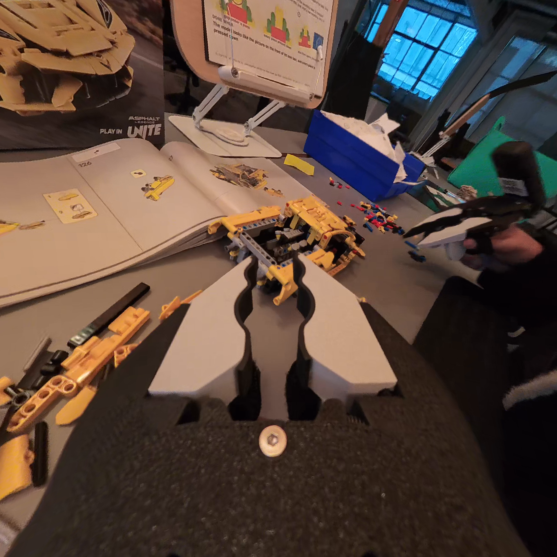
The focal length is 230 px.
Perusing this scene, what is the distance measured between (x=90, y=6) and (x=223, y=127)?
0.311 metres

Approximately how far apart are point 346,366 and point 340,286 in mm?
42

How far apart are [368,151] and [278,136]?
27.8 cm

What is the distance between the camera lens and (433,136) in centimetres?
266.2

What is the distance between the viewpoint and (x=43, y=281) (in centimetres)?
18.6

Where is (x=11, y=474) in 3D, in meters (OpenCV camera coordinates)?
(-0.133, 0.098, 0.117)

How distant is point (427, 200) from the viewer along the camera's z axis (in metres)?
0.817

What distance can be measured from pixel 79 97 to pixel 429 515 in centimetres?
44.9

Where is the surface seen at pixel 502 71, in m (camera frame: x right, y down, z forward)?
(4.655, -4.300, 4.848)

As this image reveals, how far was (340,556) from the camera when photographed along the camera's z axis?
0.037 m

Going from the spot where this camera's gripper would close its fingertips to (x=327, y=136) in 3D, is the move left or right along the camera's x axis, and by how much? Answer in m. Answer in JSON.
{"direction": "right", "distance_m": 0.128}

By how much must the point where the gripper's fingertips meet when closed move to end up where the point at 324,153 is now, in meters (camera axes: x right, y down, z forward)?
(0.127, -0.329, 0.489)

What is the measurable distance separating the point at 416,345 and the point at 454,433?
266 millimetres

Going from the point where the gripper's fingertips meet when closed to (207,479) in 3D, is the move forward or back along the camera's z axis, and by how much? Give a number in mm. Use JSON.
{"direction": "back", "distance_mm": 108}

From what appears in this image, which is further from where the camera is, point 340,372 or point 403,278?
point 403,278

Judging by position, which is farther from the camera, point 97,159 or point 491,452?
point 97,159

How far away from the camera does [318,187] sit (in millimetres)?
538

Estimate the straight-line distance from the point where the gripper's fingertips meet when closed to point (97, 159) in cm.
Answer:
29.1

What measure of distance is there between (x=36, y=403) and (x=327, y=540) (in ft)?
0.594

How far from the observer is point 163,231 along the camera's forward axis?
24.7cm

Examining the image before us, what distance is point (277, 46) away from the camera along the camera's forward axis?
15.89 inches

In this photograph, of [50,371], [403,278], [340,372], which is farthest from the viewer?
[403,278]

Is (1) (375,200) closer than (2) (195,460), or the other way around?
(2) (195,460)

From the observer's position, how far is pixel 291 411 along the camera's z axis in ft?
0.629

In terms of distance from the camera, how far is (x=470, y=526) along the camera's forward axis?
3.9 centimetres

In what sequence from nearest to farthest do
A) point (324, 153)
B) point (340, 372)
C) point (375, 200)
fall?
point (340, 372) < point (375, 200) < point (324, 153)

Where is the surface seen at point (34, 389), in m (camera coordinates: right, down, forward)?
(-0.150, 0.069, 0.144)
